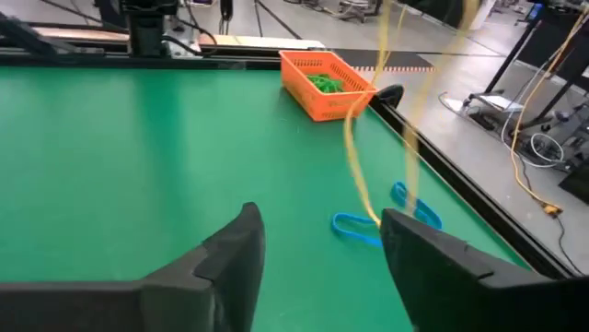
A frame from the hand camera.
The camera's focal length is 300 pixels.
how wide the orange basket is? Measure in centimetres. Approx. 17.3 cm
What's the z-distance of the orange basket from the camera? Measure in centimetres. Approx. 45.1 cm
